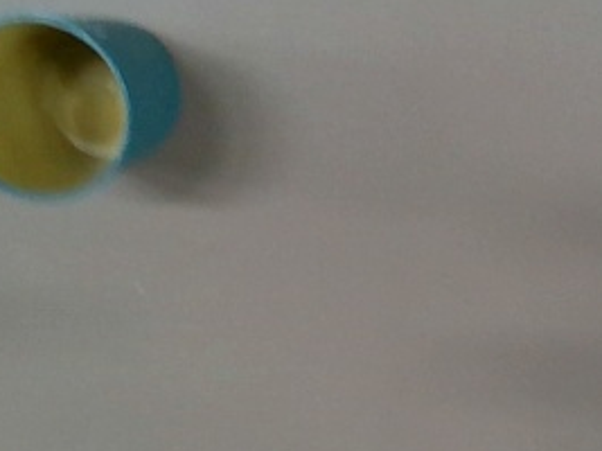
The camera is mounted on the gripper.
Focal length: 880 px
For this image, determine the depth of the spot at (100,129).
A) 497mm
B) 323mm
A
Give the depth of the spot at (64,134) relative to the camera.
A) 801mm
B) 499mm
B
Give me the range from the camera to the spot at (276,249).
A) 1345mm
B) 2205mm
C) 500mm
D) 820mm
C
Can you tell how far the spot at (285,330) is from the camera?
A) 153mm
B) 933mm
C) 279mm
D) 511mm
D
Any idea how far the spot at (458,323) is from the spot at (285,330)?
A) 67mm
B) 100mm
B
How far away from the viewer does the spot at (418,113) sit?
A) 471mm
B) 193mm
C) 302mm
A
I need to know: is the spot at (12,109) over 300mm from the camera?
A) No
B) Yes
B
From where this photo was taken, how far away is the spot at (458,323)?
A) 700mm
B) 496mm
B
